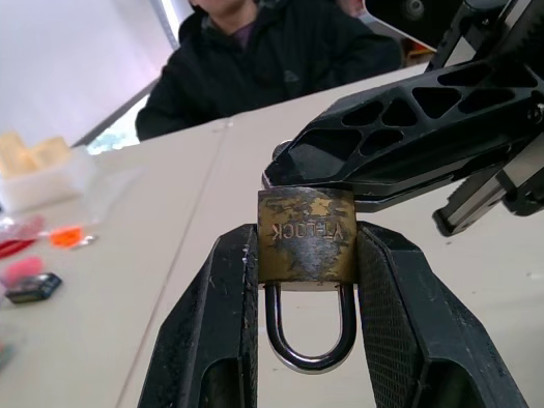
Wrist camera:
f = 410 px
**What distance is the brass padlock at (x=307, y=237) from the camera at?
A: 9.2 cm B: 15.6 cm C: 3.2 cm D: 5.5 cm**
A

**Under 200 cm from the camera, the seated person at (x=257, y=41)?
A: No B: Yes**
B

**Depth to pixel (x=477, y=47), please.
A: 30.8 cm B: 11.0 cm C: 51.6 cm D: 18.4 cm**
B

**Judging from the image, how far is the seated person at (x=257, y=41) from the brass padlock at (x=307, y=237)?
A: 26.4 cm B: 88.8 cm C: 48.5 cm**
B

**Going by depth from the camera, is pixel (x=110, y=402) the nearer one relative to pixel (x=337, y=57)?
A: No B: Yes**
B

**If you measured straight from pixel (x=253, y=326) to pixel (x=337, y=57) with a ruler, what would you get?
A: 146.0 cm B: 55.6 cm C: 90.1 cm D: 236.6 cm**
C

